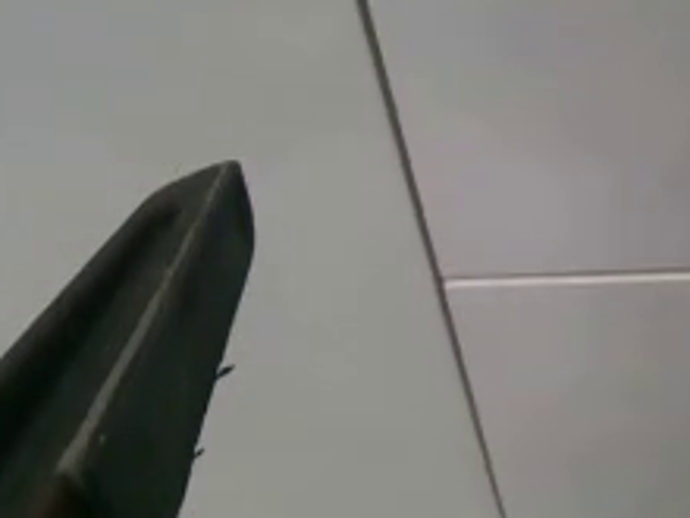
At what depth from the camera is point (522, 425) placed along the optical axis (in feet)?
1.50

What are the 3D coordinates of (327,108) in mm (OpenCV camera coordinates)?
(-4, -48, 332)

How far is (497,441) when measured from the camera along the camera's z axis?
47.1cm

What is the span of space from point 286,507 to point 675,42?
0.36 m

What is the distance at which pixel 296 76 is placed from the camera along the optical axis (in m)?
0.32

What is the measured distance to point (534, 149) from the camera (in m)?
0.33

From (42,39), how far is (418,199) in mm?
126

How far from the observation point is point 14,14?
0.32m

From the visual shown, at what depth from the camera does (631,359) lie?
1.325ft

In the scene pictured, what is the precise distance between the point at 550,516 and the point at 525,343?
14.7 centimetres

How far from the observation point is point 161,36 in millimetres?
319

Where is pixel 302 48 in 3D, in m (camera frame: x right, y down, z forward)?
(-0.011, -0.063, 0.314)

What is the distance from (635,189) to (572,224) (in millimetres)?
27

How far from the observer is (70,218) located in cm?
39.4

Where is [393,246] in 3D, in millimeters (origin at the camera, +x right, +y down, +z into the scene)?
(19, -5, 381)

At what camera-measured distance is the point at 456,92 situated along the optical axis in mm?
317
